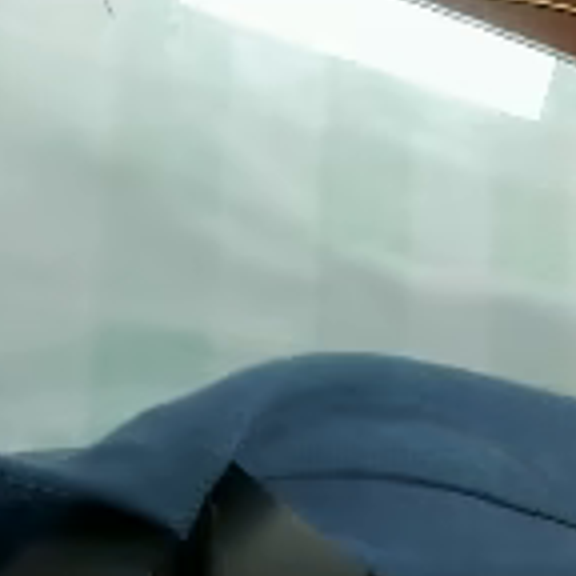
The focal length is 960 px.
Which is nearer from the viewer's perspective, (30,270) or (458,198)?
(30,270)

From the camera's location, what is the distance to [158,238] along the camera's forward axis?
0.295 meters

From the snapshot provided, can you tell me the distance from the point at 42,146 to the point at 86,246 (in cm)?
3.2

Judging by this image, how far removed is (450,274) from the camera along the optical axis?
1.167 feet

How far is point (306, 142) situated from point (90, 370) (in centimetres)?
11.1

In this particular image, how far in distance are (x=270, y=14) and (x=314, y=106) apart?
0.112 feet

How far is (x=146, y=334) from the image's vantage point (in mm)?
287

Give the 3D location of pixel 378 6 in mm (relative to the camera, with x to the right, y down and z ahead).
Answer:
(32, -102, 357)

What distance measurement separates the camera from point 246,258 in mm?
310

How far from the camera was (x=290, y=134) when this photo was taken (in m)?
0.327

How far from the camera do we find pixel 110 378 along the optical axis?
279 millimetres

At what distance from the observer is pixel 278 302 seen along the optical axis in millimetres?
314

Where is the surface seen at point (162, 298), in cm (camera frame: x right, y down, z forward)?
(-3.8, 0.3, 29.2)

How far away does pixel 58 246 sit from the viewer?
0.277 m

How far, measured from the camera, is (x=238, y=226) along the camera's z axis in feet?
1.020

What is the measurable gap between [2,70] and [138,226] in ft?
0.198

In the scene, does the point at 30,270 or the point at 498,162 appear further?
the point at 498,162

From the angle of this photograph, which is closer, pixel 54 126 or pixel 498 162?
pixel 54 126

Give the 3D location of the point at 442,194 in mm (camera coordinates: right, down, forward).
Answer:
(56, -34, 359)

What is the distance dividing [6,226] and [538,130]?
8.65 inches

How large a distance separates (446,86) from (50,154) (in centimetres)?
15.9
